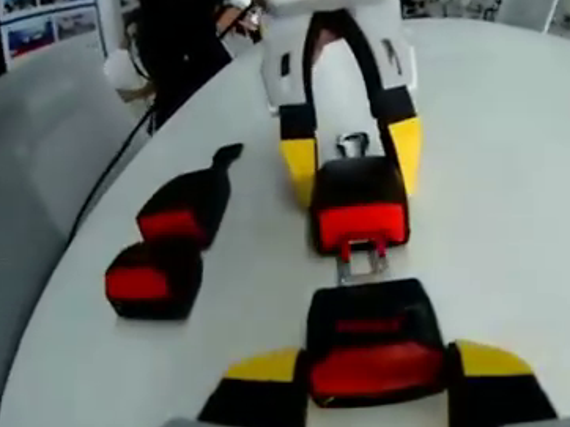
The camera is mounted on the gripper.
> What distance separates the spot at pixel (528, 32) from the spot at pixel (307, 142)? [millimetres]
approximately 1244 millimetres
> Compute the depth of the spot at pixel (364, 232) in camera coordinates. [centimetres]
approximately 16.8 centimetres
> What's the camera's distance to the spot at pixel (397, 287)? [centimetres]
approximately 12.1 centimetres
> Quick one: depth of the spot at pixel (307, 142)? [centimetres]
approximately 19.4 centimetres
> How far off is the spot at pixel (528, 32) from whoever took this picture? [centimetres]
approximately 84.7 centimetres
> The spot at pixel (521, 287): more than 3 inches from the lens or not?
yep
